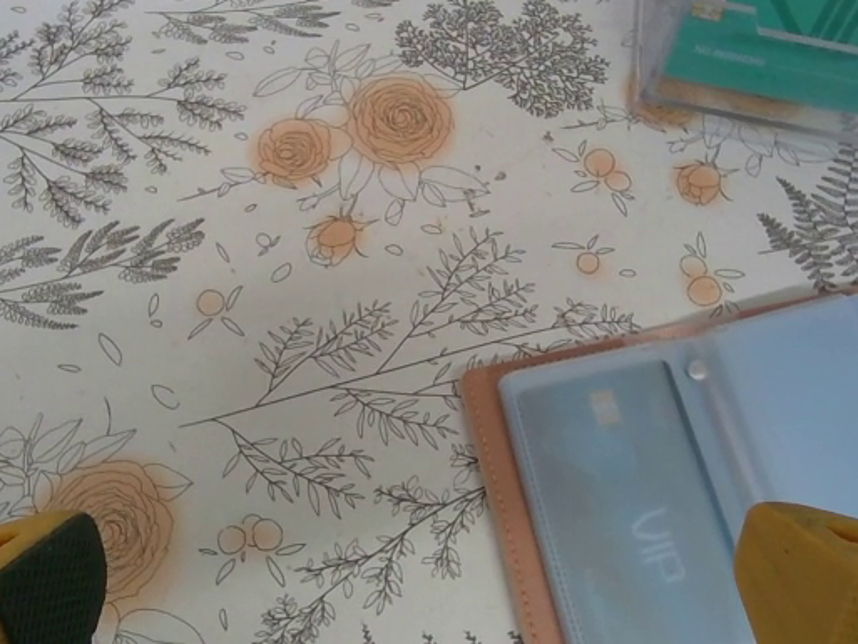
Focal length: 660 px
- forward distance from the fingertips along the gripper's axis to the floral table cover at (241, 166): 167 mm
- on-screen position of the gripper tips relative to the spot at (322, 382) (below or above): Below
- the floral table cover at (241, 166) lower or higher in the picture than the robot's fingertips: Higher
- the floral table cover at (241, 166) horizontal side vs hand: Left
